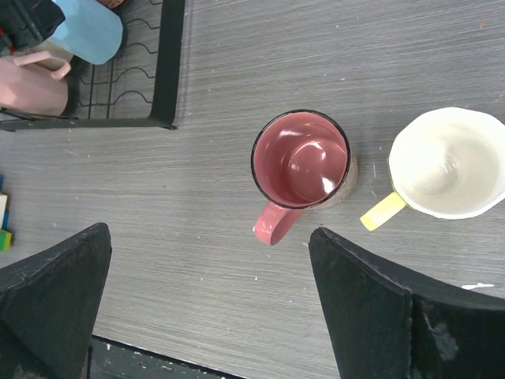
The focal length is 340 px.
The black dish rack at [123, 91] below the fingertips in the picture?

no

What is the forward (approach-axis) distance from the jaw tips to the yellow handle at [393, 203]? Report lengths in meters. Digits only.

0.089

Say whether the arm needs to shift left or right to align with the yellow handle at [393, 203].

right

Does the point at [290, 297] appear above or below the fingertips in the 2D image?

below

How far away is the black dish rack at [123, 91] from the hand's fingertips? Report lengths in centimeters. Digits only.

42.7

